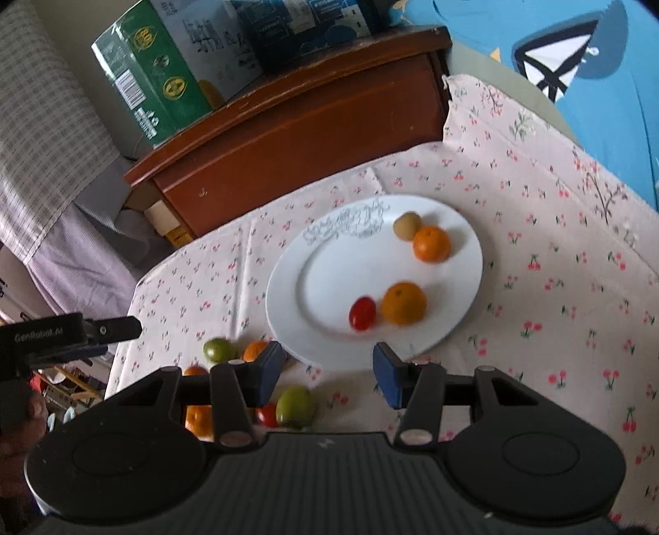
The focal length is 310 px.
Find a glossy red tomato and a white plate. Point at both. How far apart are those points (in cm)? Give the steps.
Glossy red tomato: pixel (362, 312), depth ~ 23.5 cm
White plate: pixel (351, 255), depth ~ 30.6 cm
Difference across the image ~ 4.9 cm
Depth difference = 30.6 - 23.5 = 7.1 cm
Total distance = sqrt(difference across the image**2 + depth difference**2) = sqrt(4.9**2 + 7.1**2) = 8.6 cm
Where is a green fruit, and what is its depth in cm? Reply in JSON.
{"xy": [296, 405], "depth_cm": 20.1}
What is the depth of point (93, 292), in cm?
55.1
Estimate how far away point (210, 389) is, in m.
0.078
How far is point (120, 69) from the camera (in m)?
0.261
